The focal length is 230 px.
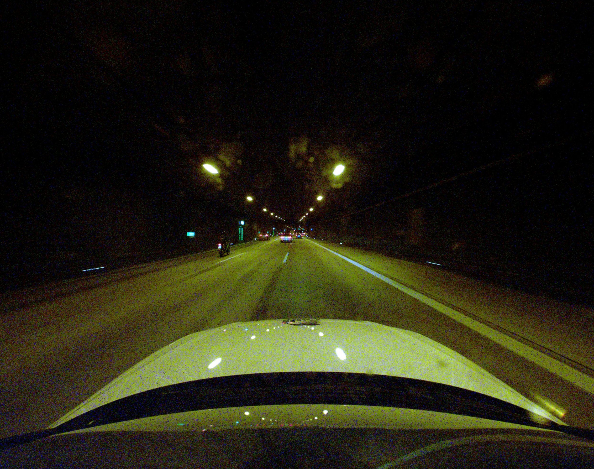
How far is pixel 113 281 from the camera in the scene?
7.91 metres

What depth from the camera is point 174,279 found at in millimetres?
8040

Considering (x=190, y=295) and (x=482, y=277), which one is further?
(x=482, y=277)

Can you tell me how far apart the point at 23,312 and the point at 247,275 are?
5.34 m

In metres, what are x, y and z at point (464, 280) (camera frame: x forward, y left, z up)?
(7.09, -5.13, -1.40)

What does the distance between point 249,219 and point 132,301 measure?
140 feet

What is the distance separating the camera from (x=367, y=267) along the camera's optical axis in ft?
33.6

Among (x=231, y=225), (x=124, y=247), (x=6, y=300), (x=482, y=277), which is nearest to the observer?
(x=6, y=300)

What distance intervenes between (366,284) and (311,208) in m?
25.8

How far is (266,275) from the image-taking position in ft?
28.1

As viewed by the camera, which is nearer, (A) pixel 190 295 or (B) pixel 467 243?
(A) pixel 190 295

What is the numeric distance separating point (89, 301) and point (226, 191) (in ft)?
54.6

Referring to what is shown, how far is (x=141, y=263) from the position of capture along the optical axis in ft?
41.0

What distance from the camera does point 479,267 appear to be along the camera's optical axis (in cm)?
846

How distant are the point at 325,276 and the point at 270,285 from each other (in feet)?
7.57

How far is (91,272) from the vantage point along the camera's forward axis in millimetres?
9505

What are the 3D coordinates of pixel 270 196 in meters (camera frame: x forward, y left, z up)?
(22.50, 2.58, 3.71)

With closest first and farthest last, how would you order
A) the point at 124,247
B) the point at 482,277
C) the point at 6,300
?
the point at 6,300 → the point at 482,277 → the point at 124,247

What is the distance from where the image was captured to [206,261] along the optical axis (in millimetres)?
13190

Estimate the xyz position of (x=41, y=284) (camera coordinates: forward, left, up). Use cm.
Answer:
(758, 829, -159)

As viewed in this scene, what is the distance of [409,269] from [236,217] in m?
30.5

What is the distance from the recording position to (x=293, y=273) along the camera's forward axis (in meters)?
8.77
